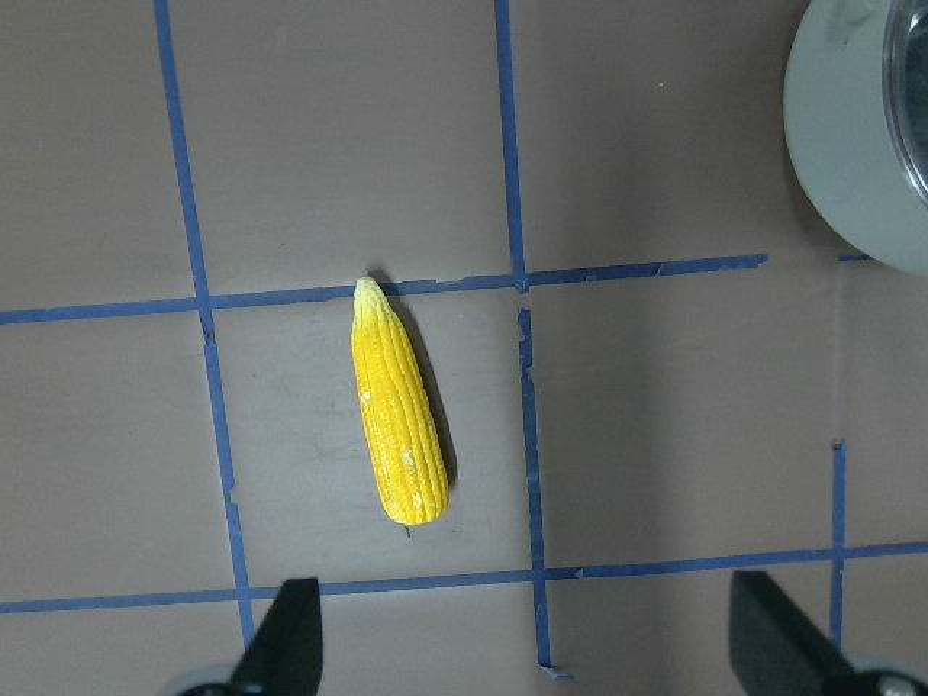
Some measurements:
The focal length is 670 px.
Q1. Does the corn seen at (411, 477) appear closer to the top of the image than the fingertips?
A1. Yes.

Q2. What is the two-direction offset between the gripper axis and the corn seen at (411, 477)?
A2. Left 6 centimeters, down 7 centimeters.

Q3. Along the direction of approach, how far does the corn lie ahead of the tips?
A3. 34 centimeters.

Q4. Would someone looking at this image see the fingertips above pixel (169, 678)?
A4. Yes.

